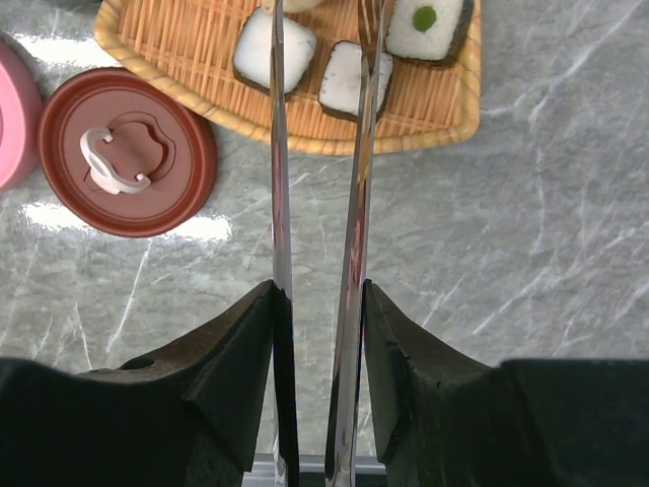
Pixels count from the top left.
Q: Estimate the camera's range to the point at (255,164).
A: I'd estimate 29.0 centimeters.
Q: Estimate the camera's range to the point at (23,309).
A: I'd estimate 31.7 centimeters.
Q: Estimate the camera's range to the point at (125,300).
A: I'd estimate 31.9 centimeters.
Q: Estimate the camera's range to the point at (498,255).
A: I'd estimate 32.2 centimeters.
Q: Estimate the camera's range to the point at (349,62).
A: I'd estimate 24.1 centimeters.
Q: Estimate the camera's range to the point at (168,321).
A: I'd estimate 32.6 centimeters.
